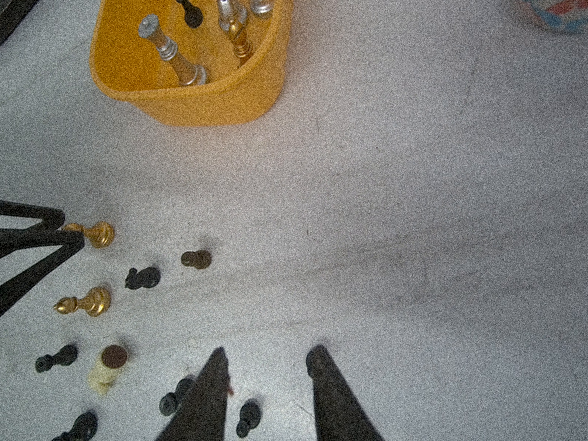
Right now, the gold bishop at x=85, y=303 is 208 millimetres from the gripper tips.
